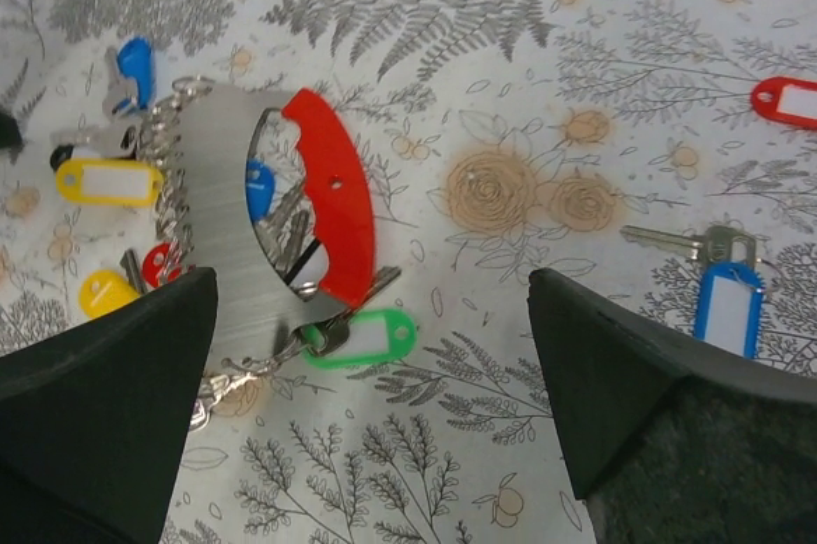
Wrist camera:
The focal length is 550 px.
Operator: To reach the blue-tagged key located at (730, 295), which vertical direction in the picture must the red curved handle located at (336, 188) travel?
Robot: down
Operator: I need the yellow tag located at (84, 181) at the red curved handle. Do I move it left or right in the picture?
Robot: right
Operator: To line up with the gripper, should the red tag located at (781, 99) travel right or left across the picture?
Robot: left
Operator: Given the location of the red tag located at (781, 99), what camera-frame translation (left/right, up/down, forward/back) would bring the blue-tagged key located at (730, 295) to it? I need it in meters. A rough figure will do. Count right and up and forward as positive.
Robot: [0.04, 0.08, 0.03]
